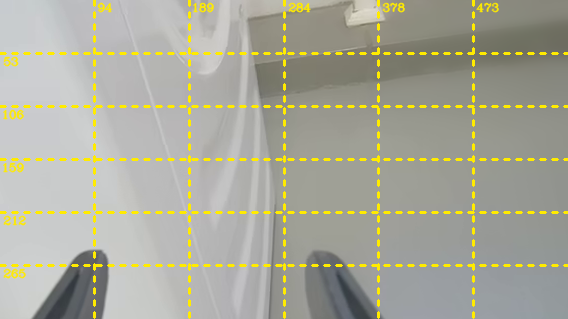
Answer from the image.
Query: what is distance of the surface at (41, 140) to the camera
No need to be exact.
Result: 16 centimeters
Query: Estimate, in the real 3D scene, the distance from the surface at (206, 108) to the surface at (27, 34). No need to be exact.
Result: 17 centimeters
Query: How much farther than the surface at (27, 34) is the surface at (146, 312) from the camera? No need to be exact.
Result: 8 centimeters
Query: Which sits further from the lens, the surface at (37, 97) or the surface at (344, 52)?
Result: the surface at (344, 52)
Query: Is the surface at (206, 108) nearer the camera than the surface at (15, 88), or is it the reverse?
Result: the surface at (15, 88)
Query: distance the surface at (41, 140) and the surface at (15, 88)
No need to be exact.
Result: 2 centimeters
